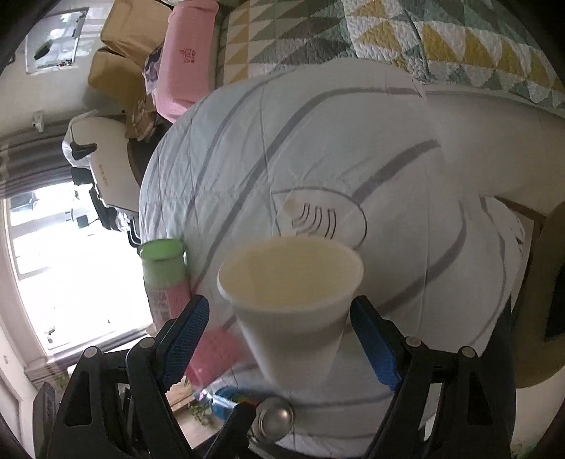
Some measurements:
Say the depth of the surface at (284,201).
0.145 m
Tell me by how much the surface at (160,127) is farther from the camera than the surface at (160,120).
0.333 m
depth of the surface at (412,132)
0.087 m
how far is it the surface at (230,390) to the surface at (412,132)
0.341 m
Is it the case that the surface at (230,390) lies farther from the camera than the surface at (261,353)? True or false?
True
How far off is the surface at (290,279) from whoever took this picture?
0.110 m
